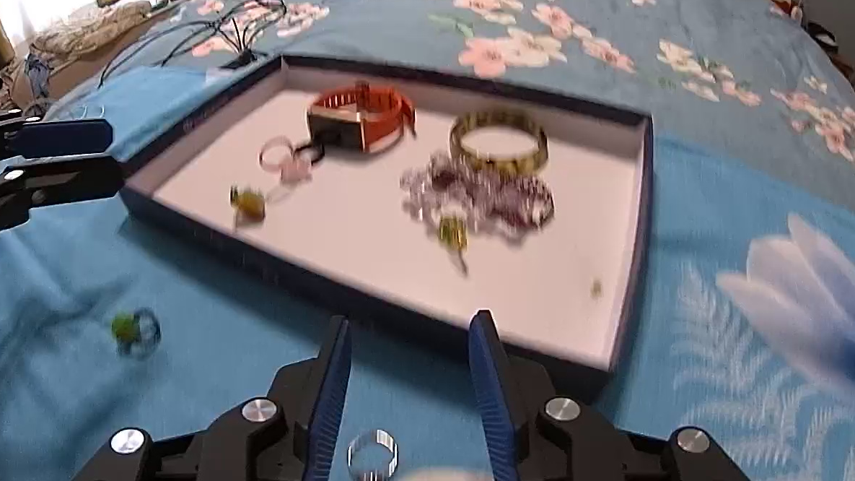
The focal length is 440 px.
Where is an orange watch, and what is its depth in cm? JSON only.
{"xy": [351, 118], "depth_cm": 27.0}
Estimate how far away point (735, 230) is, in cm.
20.5
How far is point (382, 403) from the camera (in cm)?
16.1
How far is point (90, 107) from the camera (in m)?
0.412
